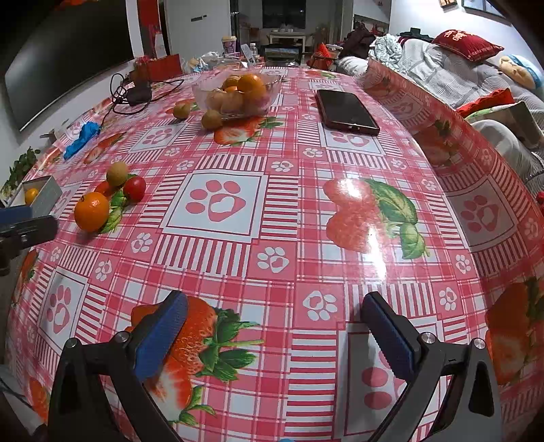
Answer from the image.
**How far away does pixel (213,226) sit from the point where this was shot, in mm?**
143

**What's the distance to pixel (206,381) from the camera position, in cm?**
8.6

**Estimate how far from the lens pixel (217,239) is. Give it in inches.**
5.4

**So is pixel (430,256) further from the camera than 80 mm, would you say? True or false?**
True.

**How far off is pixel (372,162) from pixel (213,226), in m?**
0.168

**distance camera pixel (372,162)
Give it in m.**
0.193

